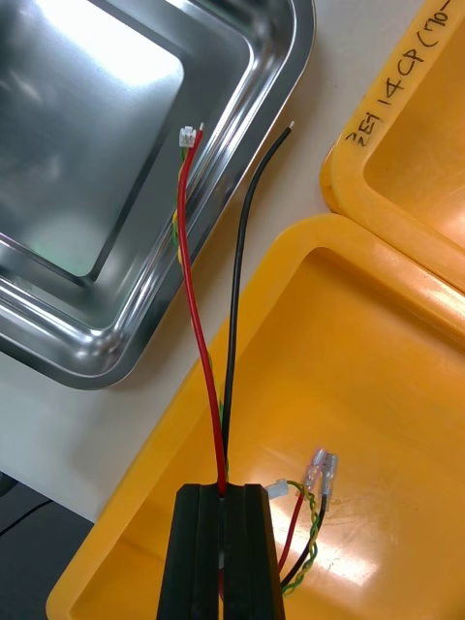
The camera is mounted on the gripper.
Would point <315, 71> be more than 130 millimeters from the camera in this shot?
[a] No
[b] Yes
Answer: [b] Yes
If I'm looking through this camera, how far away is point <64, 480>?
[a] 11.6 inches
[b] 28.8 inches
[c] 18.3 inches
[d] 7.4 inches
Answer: [a] 11.6 inches
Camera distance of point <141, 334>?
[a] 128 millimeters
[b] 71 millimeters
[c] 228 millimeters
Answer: [c] 228 millimeters
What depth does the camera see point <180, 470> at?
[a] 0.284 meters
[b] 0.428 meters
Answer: [a] 0.284 meters
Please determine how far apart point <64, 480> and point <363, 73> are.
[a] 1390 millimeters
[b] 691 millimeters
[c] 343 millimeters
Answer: [c] 343 millimeters
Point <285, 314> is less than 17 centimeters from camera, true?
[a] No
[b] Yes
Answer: [a] No
